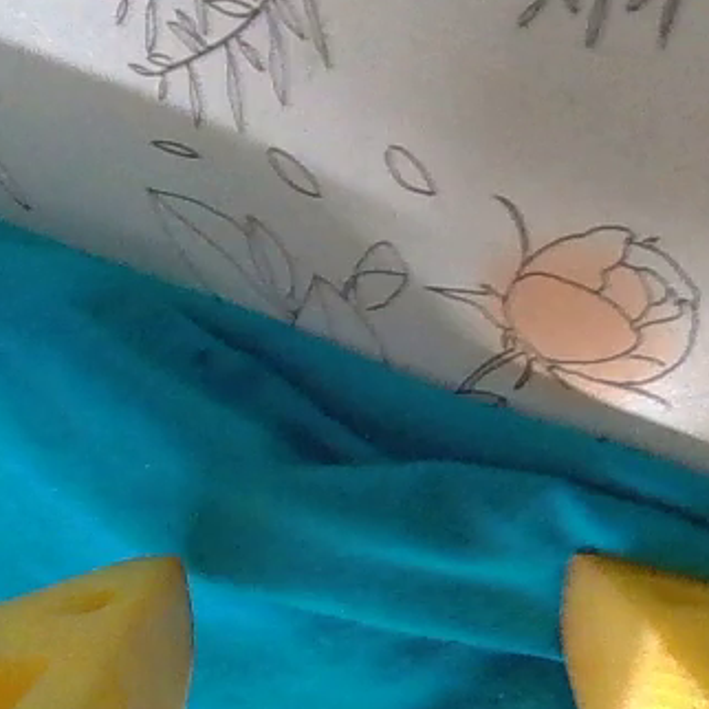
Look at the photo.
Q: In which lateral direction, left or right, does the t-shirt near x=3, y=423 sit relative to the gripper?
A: left
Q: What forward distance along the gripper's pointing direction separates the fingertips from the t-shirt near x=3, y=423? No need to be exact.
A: 2 cm
